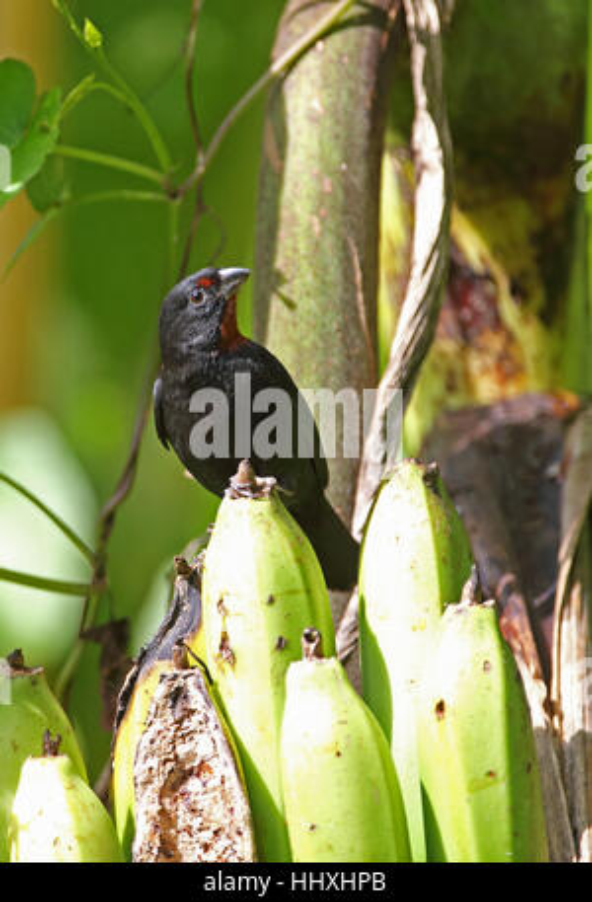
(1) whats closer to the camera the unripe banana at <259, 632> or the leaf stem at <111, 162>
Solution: The unripe banana.
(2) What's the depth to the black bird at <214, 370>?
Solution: Approx. 78.7 cm.
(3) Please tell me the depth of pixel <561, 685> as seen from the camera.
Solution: Approx. 76.0 cm.
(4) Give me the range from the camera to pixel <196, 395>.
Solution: Approx. 78.9 cm.
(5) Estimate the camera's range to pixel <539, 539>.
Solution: Approx. 89.1 cm.
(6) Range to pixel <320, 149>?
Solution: Approx. 83.4 cm.
